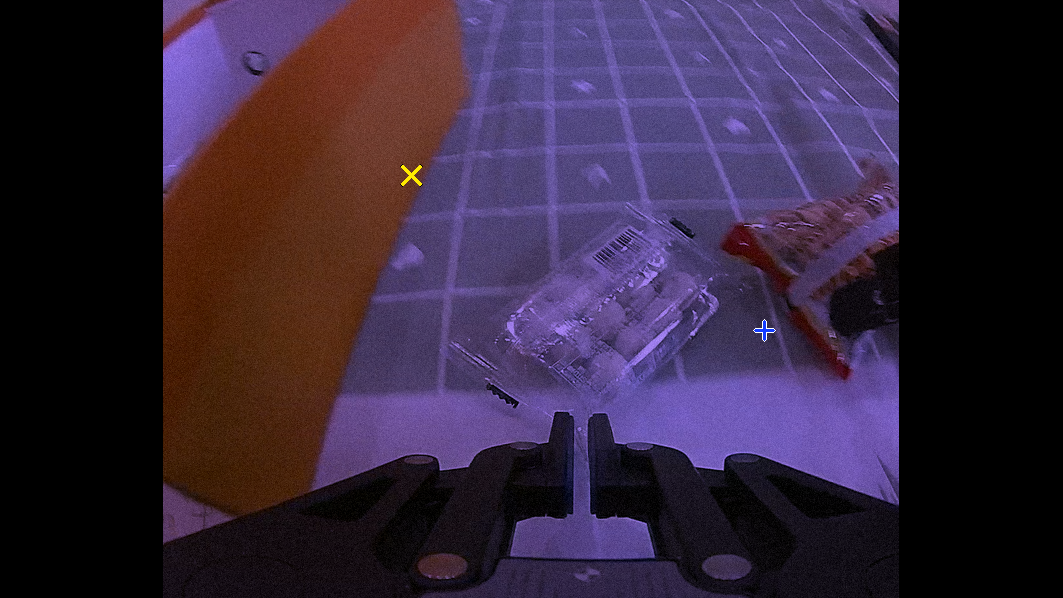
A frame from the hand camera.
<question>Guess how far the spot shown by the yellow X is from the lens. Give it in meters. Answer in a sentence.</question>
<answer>The spot shown by the yellow X has a depth from the camera of 0.242 meters.</answer>
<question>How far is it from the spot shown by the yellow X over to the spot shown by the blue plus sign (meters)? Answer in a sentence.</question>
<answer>The spot shown by the blue plus sign lies at a distance from the spot shown by the yellow X of about 0.187 meters.</answer>
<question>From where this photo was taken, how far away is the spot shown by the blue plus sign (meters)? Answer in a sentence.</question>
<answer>The spot shown by the blue plus sign has a depth from the camera of 0.189 meters.</answer>
